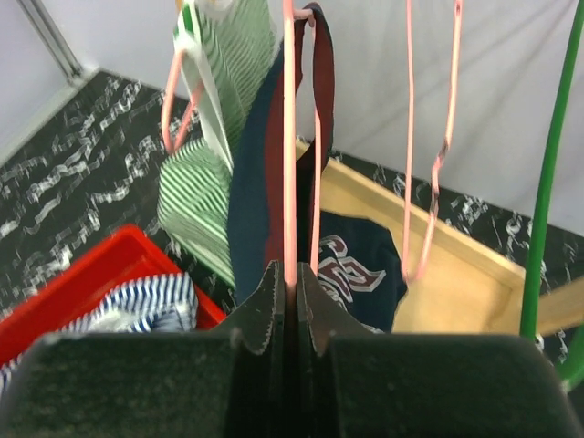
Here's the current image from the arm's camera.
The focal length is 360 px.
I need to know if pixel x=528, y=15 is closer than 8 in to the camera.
No
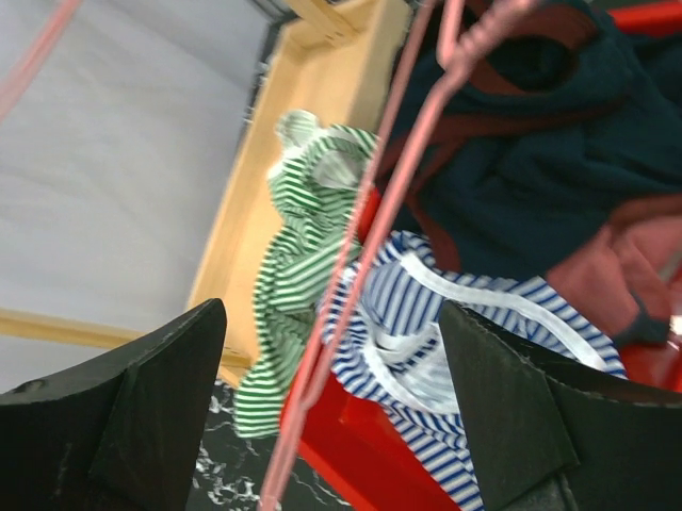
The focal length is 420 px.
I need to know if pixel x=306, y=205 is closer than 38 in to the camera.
Yes
